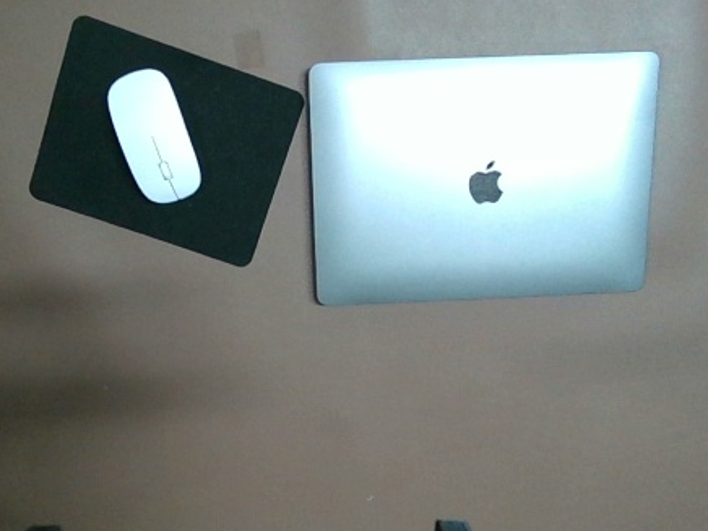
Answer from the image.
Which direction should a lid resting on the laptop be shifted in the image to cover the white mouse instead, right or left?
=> left
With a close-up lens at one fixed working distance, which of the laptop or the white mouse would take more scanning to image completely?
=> the laptop
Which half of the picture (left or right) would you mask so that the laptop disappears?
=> right
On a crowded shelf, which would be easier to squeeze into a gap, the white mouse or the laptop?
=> the white mouse
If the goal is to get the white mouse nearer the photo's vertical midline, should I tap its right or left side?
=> left
